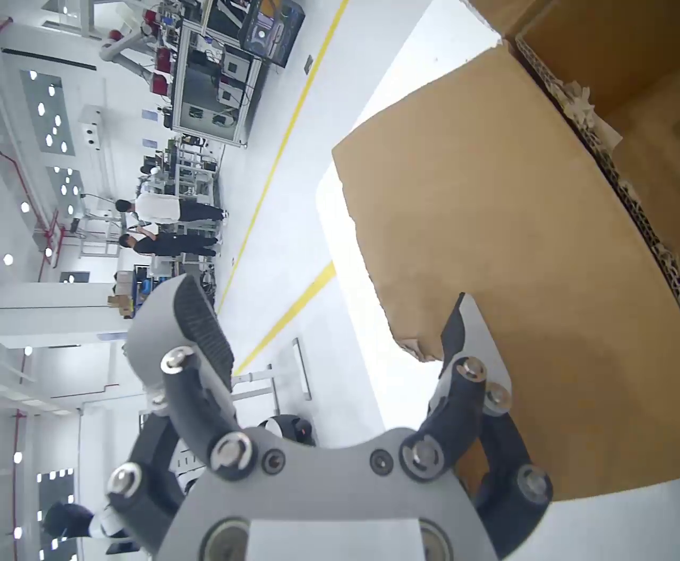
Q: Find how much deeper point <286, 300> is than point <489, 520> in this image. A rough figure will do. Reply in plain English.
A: 7 feet behind.
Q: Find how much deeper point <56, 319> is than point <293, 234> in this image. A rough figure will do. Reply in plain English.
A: 7 feet behind.
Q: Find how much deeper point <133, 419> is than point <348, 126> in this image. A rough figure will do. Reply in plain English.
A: 13 feet behind.
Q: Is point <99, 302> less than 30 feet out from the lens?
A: Yes
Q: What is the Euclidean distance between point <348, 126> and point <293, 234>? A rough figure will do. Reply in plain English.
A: It's about 3 feet.
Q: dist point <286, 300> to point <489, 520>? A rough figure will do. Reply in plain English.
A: Estimated: 7 feet.
